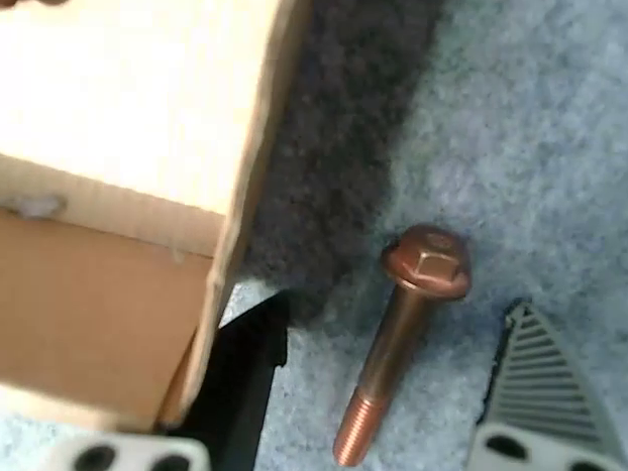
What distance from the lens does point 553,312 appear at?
11.7 centimetres

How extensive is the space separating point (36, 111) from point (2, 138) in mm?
12

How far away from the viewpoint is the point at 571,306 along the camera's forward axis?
11.6cm

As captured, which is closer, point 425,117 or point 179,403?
point 179,403

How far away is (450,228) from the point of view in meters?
0.11

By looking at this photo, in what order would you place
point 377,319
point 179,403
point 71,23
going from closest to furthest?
point 179,403 → point 71,23 → point 377,319

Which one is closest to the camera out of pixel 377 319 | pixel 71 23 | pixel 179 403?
pixel 179 403

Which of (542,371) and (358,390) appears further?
(358,390)

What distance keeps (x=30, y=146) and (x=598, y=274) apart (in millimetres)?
139

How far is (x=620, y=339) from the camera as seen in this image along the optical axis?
4.67 inches

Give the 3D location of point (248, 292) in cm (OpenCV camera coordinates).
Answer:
(-1.7, 1.5, 12.0)

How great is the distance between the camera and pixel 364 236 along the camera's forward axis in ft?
0.37

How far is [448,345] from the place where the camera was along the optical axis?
0.12 m

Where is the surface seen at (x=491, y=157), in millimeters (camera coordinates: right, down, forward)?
(40, -18, 104)

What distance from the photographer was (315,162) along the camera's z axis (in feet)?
0.35

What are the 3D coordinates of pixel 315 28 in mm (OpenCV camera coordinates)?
(0, -44, 96)

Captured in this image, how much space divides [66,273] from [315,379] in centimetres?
7.0

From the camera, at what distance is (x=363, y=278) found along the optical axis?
117mm

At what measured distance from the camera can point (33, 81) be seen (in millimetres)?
101

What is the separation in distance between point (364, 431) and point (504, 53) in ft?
0.33

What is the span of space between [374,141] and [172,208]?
2.00 inches
